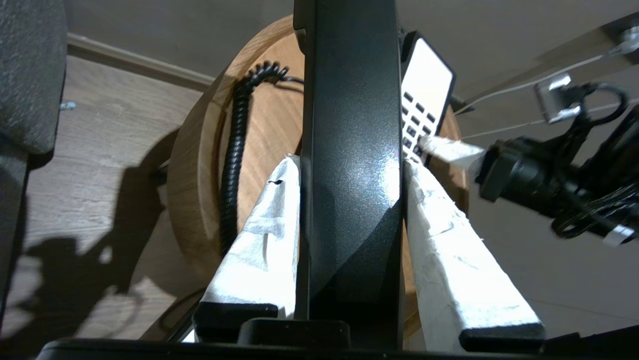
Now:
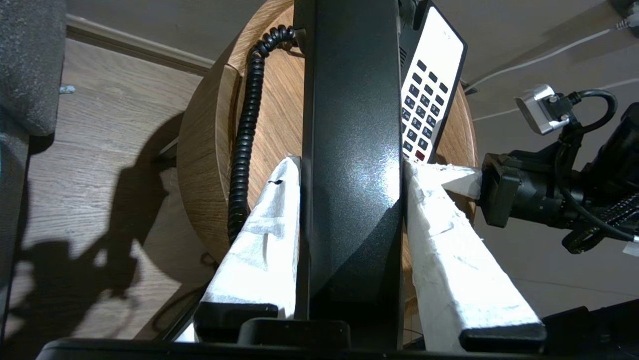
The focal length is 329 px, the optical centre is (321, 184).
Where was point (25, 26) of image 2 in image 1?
[21, 59]
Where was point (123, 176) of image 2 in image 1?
[121, 191]
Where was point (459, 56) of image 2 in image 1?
[448, 84]
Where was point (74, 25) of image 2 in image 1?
[76, 43]
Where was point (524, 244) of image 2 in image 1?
[521, 263]
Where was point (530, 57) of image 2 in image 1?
[526, 78]
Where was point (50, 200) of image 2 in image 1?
[47, 214]
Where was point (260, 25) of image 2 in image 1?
[247, 60]
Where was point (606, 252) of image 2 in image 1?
[602, 275]
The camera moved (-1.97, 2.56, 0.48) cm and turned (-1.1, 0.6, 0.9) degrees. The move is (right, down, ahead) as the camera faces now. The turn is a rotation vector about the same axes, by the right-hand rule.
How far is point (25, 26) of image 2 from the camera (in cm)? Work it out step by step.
Match in image 1: (21, 59)
Lens distortion: small
Corrected for the turn = (21, 59) rotated by (1.1, -0.6, -0.9) degrees = (10, 55)
Shift in y = 55 - 26 = 29 px
Pixels from centre = 55 - 184 = -129 px
Depth = (focal length * move down - pixels from centre * move ahead) / shift = (329 * 2.56 - (-129) * 0.48) / 29 = (842.24 - (-61.92)) / 29 = 904.16 / 29 = 31.2 cm
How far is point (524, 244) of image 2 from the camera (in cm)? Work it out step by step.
Match in image 1: (521, 263)
Lens distortion: small
Corrected for the turn = (521, 263) rotated by (1.1, -0.6, -0.9) degrees = (517, 253)
Shift in y = 253 - 244 = 9 px, too small to triangulate
Estimated depth ≈ 90.7 cm
